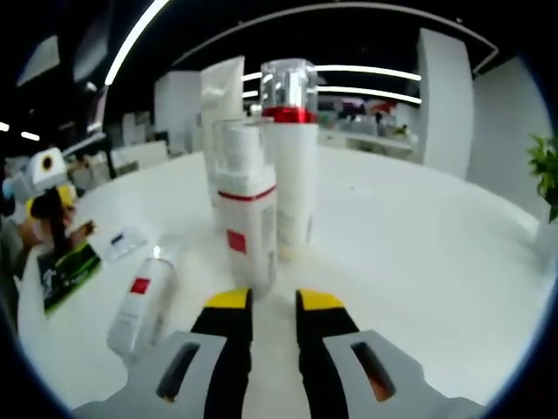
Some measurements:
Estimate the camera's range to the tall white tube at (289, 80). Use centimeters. About 10.3cm
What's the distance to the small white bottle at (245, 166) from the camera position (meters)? About 0.089m
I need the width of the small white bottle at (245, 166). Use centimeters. About 3.1cm
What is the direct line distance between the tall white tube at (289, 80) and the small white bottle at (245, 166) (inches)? About 2.8in
